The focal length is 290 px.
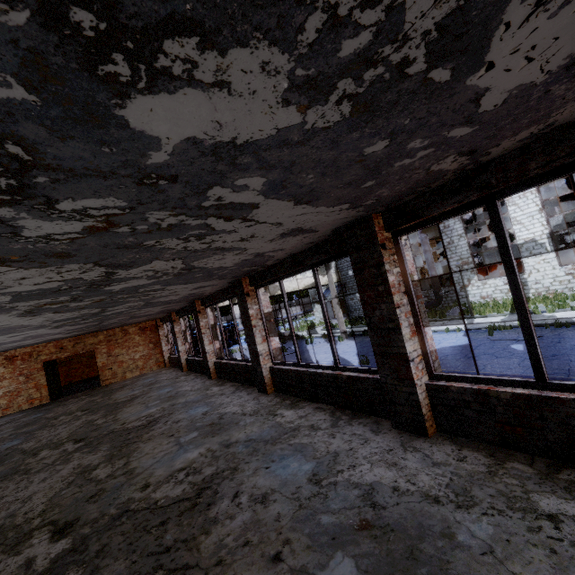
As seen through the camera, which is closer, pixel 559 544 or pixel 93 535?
pixel 559 544

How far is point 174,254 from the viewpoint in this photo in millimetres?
3789

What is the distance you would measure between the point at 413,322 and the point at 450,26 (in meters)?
3.58

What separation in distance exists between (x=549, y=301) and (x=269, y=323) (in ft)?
55.7

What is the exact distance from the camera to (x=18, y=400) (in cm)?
1512

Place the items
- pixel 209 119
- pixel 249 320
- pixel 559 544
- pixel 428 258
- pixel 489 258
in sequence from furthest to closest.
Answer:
pixel 489 258 → pixel 428 258 → pixel 249 320 → pixel 559 544 → pixel 209 119

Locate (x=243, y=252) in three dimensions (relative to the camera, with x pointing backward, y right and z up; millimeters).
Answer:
(-4633, -702, 572)

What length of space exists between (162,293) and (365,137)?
651 centimetres

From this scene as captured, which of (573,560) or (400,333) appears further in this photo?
(400,333)

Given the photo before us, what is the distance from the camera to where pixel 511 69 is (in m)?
1.58

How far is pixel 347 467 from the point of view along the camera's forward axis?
3.71 meters

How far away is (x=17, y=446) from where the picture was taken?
27.6 ft

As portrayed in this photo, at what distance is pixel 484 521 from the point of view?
250 cm

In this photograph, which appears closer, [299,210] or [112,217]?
[112,217]

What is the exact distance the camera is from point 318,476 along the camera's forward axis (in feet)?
12.0

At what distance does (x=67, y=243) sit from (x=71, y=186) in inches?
44.1

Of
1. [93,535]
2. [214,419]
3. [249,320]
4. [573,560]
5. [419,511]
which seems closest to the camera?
[573,560]

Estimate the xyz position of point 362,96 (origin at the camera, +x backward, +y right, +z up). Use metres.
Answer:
(-1.51, 0.39, 1.00)

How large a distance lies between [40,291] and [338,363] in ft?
16.3

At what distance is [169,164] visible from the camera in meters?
1.72

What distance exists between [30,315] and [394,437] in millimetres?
7200

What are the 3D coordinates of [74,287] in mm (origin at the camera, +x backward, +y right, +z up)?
(-4328, -3212, -7)

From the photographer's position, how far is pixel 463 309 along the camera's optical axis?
1927 cm
